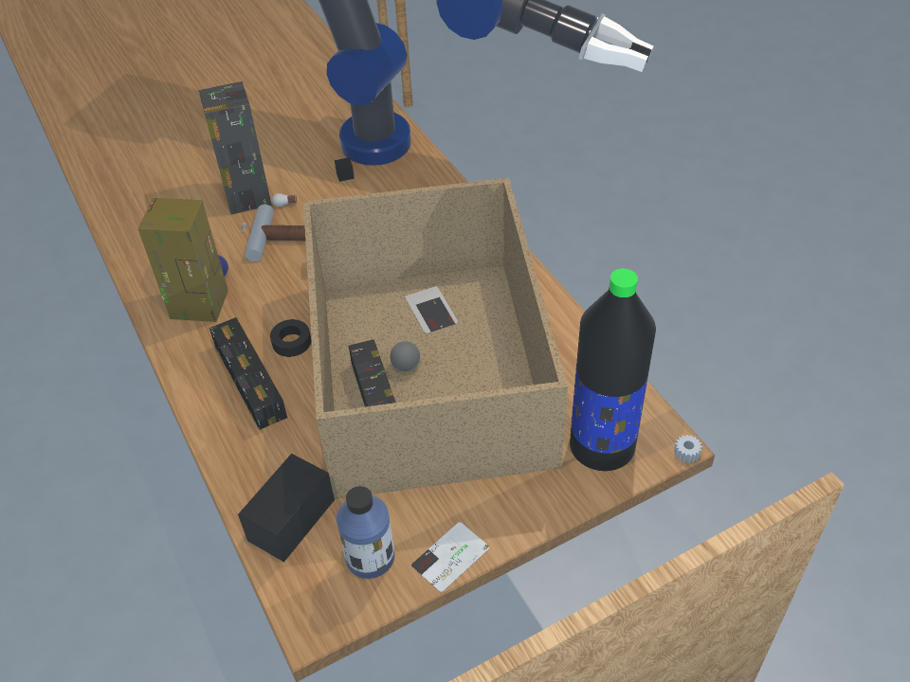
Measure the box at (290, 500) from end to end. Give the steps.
Real size ≈ 12.1 cm
Opposite edges: (255, 545), (317, 468)
Size in the image = sqrt((317 - 255)^2 + (545 - 468)^2) = 99 px
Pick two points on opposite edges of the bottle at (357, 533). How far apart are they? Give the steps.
Real size ≈ 5.9 cm
Opposite edges: (340, 536), (390, 528)
Size in the image = sqrt((390 - 340)^2 + (536 - 528)^2) = 51 px
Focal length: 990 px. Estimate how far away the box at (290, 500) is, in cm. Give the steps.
Distance = focal length * real size / size in the image = 990 * 12.1 / 99 = 121.0 cm
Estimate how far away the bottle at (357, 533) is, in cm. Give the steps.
Distance = focal length * real size / size in the image = 990 * 5.9 / 51 = 114.5 cm
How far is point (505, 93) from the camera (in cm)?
304.8
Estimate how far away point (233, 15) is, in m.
2.12
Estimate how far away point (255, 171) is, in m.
1.63
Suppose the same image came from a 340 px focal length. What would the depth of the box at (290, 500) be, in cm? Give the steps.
Distance = focal length * real size / size in the image = 340 * 12.1 / 99 = 41.6 cm
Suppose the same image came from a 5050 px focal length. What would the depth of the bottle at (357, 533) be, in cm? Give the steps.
Distance = focal length * real size / size in the image = 5050 * 5.9 / 51 = 584.2 cm
